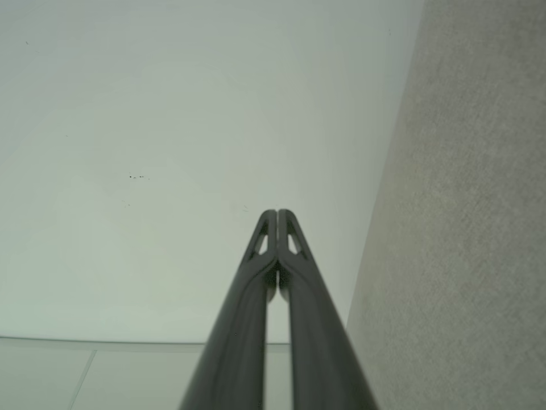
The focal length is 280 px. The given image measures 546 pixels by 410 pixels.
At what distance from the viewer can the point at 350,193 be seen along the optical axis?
63.9 centimetres

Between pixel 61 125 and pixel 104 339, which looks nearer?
pixel 61 125

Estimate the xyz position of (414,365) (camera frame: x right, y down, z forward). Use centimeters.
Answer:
(13.5, 15.3, 26.0)

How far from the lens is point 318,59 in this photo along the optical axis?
0.489 m

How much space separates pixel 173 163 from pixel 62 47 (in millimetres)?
282

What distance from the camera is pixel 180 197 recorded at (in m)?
0.652

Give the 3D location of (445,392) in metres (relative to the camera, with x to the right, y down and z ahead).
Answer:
(0.133, 0.145, 0.208)

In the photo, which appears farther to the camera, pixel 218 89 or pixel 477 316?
pixel 218 89

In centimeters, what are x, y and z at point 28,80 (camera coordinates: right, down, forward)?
(-47.2, -24.1, 51.4)

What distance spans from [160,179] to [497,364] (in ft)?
2.055

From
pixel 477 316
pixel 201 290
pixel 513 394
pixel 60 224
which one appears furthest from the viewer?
pixel 201 290

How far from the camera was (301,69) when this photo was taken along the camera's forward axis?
1.637 feet

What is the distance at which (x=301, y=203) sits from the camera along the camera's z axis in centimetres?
65.5

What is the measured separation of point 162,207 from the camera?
2.181 ft

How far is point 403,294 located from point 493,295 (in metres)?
0.129

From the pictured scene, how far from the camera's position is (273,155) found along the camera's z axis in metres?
0.592

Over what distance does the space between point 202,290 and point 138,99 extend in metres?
0.540

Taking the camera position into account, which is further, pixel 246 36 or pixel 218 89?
pixel 218 89

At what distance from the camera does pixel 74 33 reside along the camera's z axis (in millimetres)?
475

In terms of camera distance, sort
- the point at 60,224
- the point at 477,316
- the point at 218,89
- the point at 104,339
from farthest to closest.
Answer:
the point at 104,339
the point at 60,224
the point at 218,89
the point at 477,316

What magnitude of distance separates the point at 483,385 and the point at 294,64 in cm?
50.0

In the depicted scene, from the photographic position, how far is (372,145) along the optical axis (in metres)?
0.574

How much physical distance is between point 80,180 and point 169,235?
23.6cm
